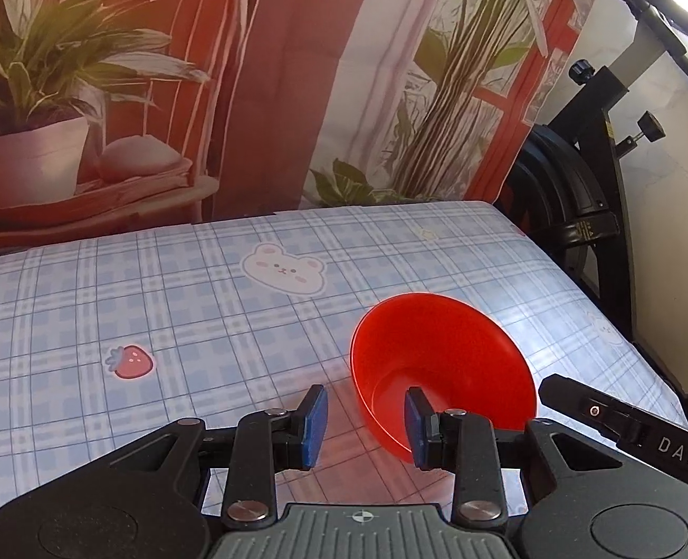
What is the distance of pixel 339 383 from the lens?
24.7 cm

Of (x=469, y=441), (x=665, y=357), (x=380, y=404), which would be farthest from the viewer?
(x=665, y=357)

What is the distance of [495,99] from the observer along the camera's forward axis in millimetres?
512

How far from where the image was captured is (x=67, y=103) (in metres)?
0.27

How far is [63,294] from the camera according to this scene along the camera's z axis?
234 millimetres

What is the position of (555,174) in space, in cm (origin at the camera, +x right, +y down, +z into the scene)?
(40.8, -21.0, 67.3)

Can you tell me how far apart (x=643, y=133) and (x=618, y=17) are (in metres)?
0.26

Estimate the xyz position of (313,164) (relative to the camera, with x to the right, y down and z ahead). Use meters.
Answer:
(-0.039, -0.145, 0.486)

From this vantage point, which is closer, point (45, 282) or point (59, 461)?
point (59, 461)

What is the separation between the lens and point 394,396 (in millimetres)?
240

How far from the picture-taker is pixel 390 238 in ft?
1.25

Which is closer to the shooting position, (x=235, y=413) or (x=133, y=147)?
(x=235, y=413)

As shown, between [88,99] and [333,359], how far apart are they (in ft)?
1.05

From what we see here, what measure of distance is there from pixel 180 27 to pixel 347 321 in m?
0.30

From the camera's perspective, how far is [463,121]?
0.52 metres

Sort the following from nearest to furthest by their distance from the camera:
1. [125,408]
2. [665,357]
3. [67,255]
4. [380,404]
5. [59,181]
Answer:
[125,408]
[380,404]
[67,255]
[59,181]
[665,357]

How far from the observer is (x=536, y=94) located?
542 mm

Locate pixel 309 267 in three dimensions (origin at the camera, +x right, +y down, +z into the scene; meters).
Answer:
(-0.028, -0.010, 0.320)

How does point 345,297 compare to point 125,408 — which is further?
point 345,297

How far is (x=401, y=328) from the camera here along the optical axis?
24.0 centimetres

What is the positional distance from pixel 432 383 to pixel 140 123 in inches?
13.92

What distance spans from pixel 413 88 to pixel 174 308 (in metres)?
0.39

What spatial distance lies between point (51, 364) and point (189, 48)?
0.29 meters
